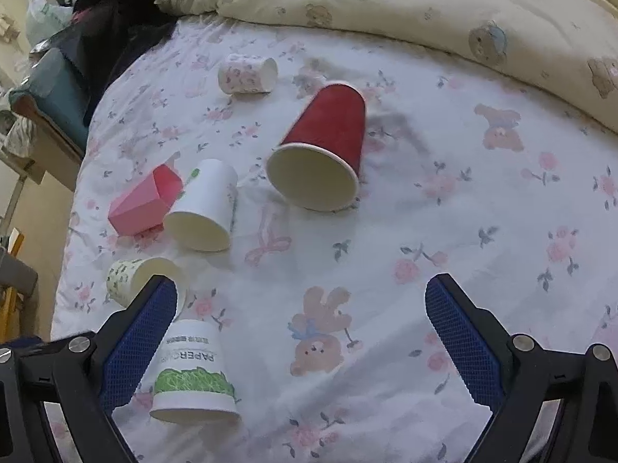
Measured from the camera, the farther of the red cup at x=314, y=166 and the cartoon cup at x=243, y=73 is the cartoon cup.
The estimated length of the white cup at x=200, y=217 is 0.096 m.
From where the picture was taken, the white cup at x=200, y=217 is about 0.279 m away.
